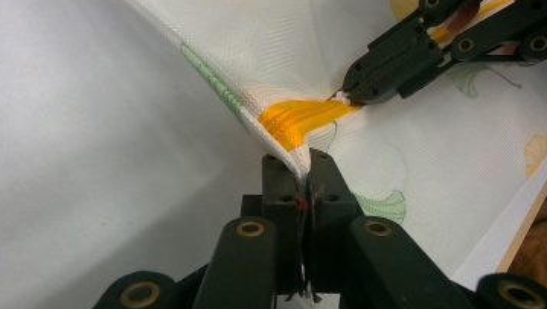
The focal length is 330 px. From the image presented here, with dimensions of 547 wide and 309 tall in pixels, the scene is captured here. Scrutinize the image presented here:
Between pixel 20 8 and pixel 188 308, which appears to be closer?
pixel 188 308

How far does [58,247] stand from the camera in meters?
0.105

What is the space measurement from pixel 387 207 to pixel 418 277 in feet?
0.374

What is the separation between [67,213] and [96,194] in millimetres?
11

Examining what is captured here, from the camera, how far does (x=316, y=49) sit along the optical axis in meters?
0.188

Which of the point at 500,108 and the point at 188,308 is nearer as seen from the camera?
the point at 188,308

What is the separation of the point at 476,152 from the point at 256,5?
156 millimetres

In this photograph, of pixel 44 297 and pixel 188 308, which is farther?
pixel 44 297

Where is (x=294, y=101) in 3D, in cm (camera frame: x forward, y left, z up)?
(16.1, -1.0, 2.5)

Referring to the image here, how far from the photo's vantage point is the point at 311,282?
82mm

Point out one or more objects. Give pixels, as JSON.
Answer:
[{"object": "mesh", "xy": [398, 149]}]

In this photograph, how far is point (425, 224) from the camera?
17.0cm

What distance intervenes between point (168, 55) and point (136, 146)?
42 millimetres

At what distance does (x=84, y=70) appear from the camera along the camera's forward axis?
0.130 meters

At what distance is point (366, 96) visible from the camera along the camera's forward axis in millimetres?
171

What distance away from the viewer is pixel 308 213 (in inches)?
3.42

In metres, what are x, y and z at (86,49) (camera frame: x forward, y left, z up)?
(0.133, 0.076, 0.043)

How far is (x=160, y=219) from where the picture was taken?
0.120m
